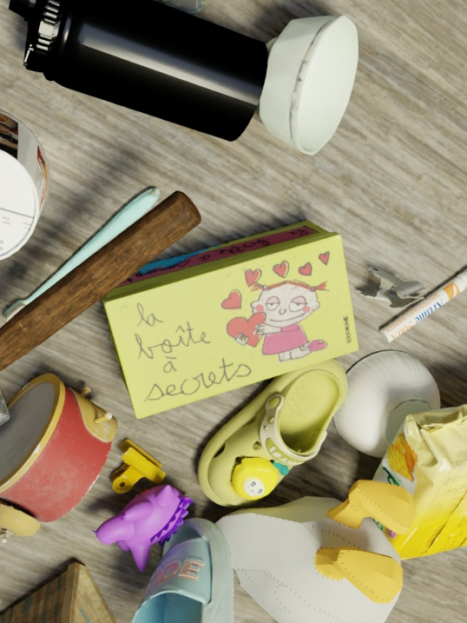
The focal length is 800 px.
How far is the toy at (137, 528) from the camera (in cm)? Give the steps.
Edge pixels: (172, 486), (120, 548)
Real size ≈ 8.0 cm
Size in pixels = √((172 − 120)² + (548 − 486)²) = 81 px
Depth = focal length × real size ÷ size in pixels = 800 × 8.0 ÷ 81 = 79.0 cm
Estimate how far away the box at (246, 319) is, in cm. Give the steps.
Edge pixels: (115, 350), (347, 279)
Real size ≈ 22.4 cm
Size in pixels = √((347 − 115)² + (350 − 279)²) = 243 px
Depth = focal length × real size ÷ size in pixels = 800 × 22.4 ÷ 243 = 73.7 cm
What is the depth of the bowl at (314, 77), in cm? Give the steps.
Edge pixels: (328, 15), (306, 154)
Real size ≈ 12.1 cm
Size in pixels = √((328 − 306)² + (154 − 15)²) = 141 px
Depth = focal length × real size ÷ size in pixels = 800 × 12.1 ÷ 141 = 68.7 cm
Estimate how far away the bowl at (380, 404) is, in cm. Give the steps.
Edge pixels: (340, 436), (423, 364)
Real size ≈ 11.5 cm
Size in pixels = √((423 − 340)² + (436 − 364)²) = 110 px
Depth = focal length × real size ÷ size in pixels = 800 × 11.5 ÷ 110 = 83.6 cm
